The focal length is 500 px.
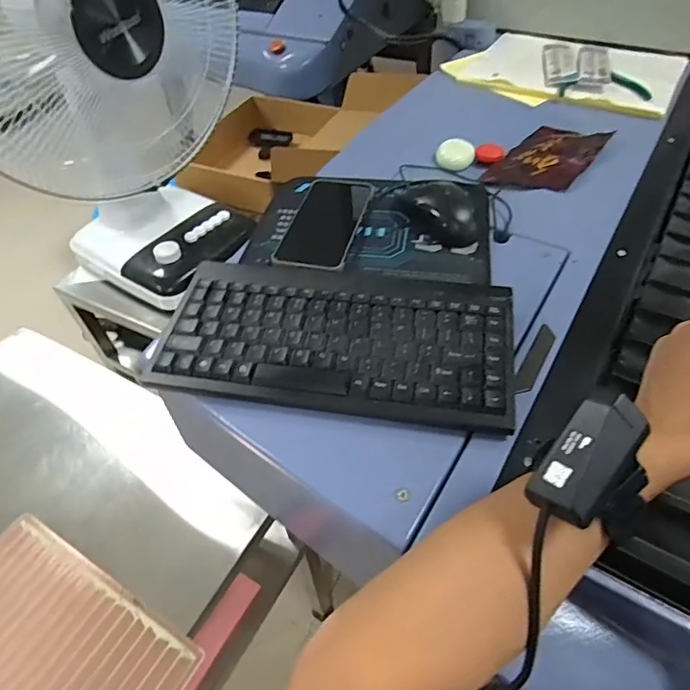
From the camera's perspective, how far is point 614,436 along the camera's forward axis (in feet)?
0.832

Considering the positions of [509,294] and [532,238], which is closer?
[509,294]

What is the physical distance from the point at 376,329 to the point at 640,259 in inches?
11.80

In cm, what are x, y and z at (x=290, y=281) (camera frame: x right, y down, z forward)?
(-5.1, -6.1, 47.8)

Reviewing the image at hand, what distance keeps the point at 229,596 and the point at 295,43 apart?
145.9 centimetres

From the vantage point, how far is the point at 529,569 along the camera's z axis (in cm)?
25.2

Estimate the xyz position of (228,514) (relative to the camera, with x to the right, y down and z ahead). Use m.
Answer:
(-0.185, 0.269, 0.796)

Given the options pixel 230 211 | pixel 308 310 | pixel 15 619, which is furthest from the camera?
pixel 230 211

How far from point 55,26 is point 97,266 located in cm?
40.2

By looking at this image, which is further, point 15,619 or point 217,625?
point 217,625

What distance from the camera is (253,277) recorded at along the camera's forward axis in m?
0.483

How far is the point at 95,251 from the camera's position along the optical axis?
3.190 feet

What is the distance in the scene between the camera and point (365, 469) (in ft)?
1.193

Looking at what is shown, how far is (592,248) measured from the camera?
1.682 feet

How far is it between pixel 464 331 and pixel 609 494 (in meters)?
0.184

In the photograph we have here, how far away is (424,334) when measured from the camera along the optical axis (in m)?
0.416

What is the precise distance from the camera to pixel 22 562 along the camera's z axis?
62.2cm

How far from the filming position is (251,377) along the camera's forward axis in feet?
1.321

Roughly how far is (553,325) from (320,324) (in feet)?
0.690

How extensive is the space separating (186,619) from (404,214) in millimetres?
580

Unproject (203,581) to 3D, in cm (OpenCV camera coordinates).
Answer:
(-19.7, 32.9, 69.8)

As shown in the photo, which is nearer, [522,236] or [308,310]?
[308,310]

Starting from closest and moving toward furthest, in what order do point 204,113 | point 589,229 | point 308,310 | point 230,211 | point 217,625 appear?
1. point 308,310
2. point 589,229
3. point 217,625
4. point 204,113
5. point 230,211
